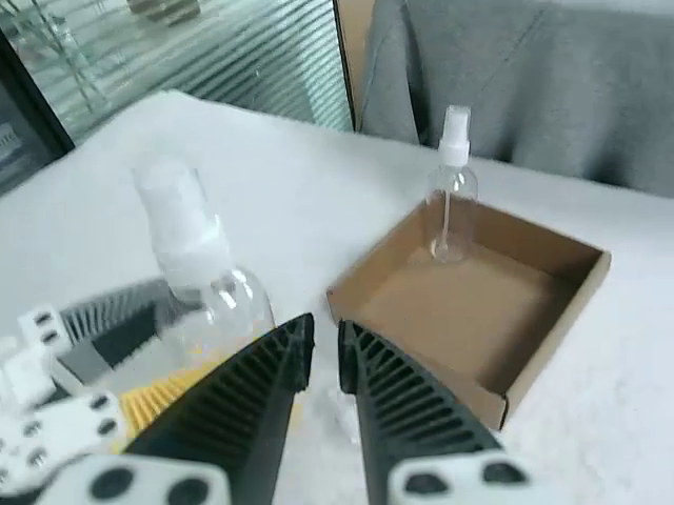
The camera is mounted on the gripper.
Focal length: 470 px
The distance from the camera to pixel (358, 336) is 12.6cm.
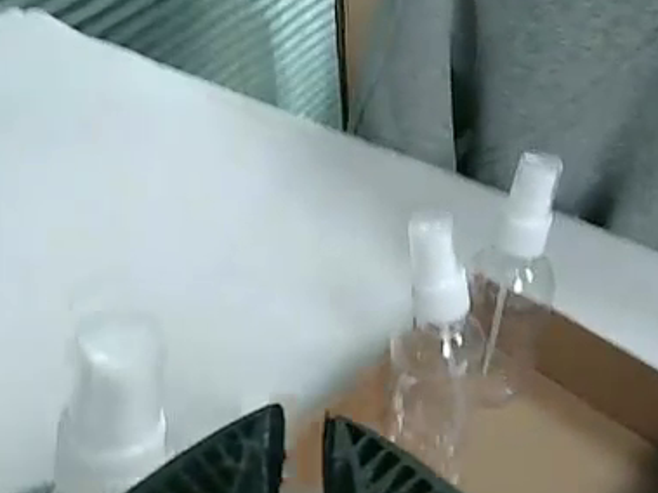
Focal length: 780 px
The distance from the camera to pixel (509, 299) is 34.5cm.
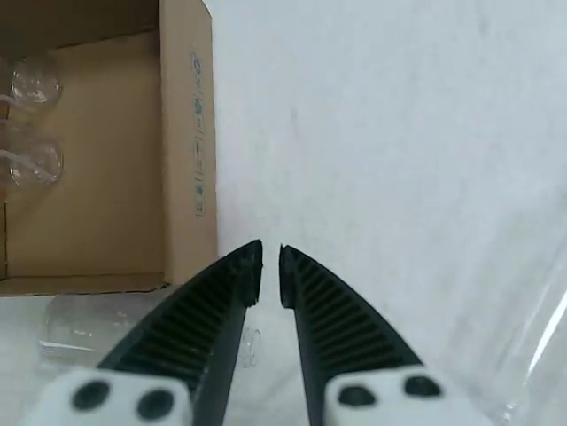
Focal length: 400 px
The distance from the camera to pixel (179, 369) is 8.6cm.
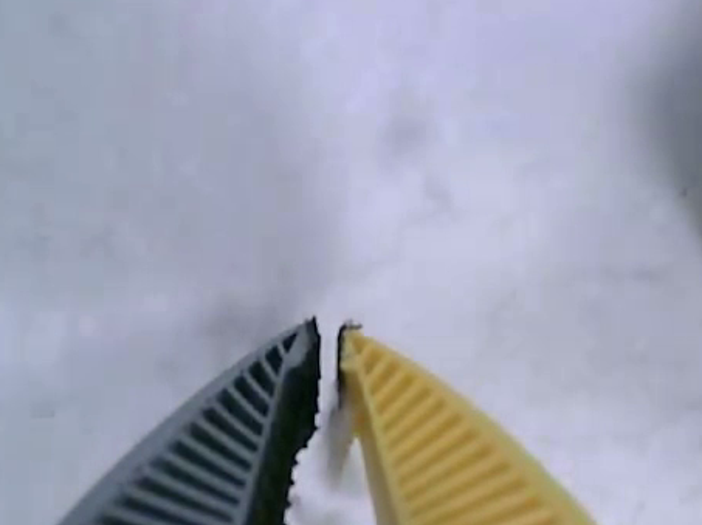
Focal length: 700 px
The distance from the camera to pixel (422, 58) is 13.3cm.
